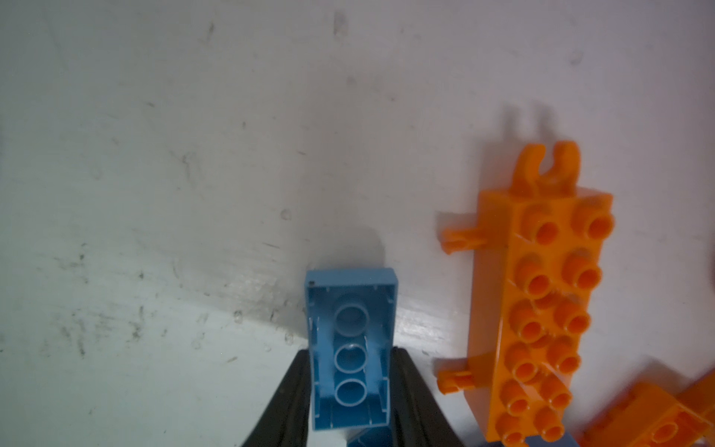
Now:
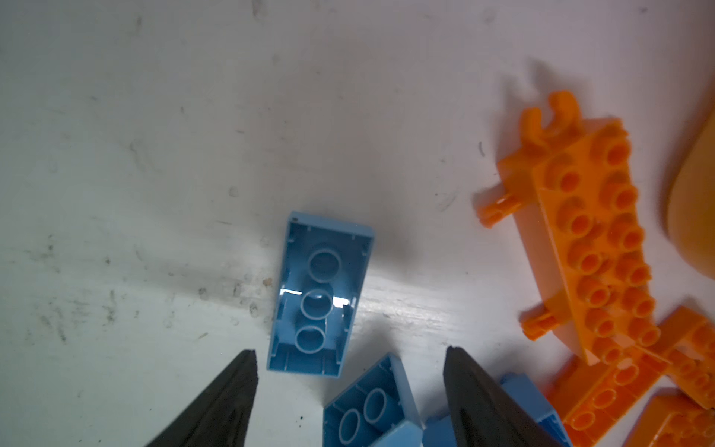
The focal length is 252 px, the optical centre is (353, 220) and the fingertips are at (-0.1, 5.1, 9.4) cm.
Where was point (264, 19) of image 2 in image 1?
[344, 38]
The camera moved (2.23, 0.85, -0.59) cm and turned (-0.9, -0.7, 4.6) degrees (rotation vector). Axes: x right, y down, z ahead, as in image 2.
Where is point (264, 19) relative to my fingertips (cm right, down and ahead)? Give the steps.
In image 1: (344, 38)
Lens distortion: small
Corrected for the turn = (344, 38) rotated by (0.9, 0.7, -4.6) degrees = (332, 33)
Shift in x = 332 - 264 = 68 px
Pixels from centre = 332 - 353 = -21 px
Depth = (focal length * move right - pixels from centre * move ahead) / shift = (252 * 2.23 - (-21) * (-0.59)) / 68 = (561.96 - 12.39) / 68 = 549.57 / 68 = 8.1 cm
Right of the camera ~ -2.9 cm
Down from the camera ~ -6.1 cm
From the fingertips = (right, down, depth) - fingertips = (-2.9, -6.1, 8.1) - (-0.1, 5.1, 9.4) = (-2.8, -11.2, -1.3) cm
Would closing now pinch that exact spot? no
